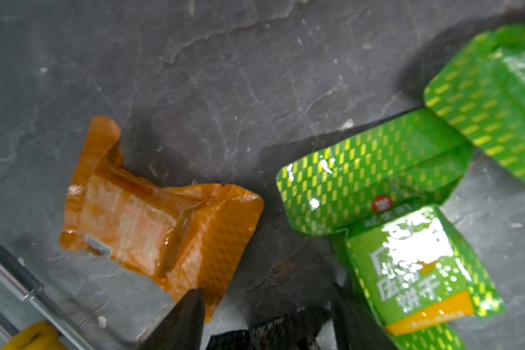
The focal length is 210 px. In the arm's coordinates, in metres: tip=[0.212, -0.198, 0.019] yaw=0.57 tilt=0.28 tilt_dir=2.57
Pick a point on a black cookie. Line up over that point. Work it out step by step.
Black cookie: pixel (270, 347)
Where the gripper would land: (266, 286)
Gap right in the image: about 0.003 m
Gap up in the image: about -0.022 m
Image right, in the arm's axes = (cos(yaw), sin(yaw)) = (cos(0.57), sin(0.57)) = (0.842, 0.540)
Image up, in the arm's axes = (-sin(yaw), cos(yaw)) = (-0.540, 0.842)
Move = gap right * image right + gap up * image up = 0.003 * (0.842, 0.540) + (-0.022) * (-0.540, 0.842) = (0.014, -0.017) m
Target = tip + move = (0.212, -0.198) + (0.014, -0.017) = (0.226, -0.215) m
Length of the move = sqrt(0.014^2 + (-0.017)^2) = 0.022 m
Lined up before moving (within 0.02 m)? 0.022 >= 0.02, so no
